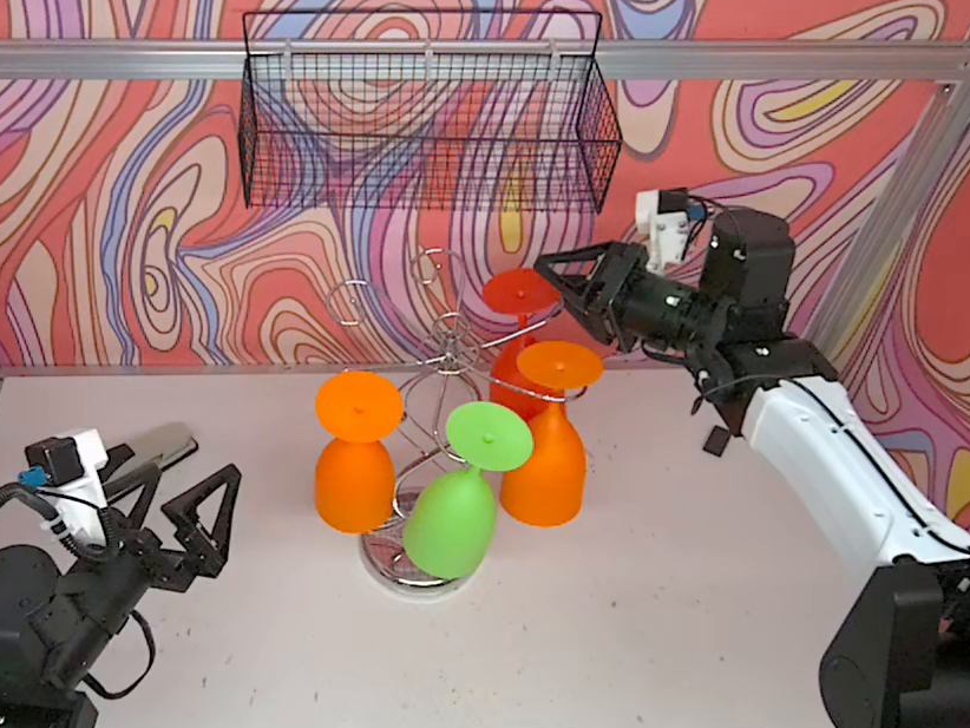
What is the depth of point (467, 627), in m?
0.99
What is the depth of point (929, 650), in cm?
50.9
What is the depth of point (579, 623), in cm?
98.3
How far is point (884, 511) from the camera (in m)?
0.55
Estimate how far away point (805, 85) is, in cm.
98.2
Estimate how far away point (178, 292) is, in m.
1.18
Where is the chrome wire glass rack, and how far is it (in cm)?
(425, 293), 119.9 cm
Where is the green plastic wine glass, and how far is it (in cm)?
(447, 533), 79.4 cm
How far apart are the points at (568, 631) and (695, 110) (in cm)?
62.5
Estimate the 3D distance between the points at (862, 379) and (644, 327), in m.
0.59
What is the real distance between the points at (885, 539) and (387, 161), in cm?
71.8
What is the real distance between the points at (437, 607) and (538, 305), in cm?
36.8
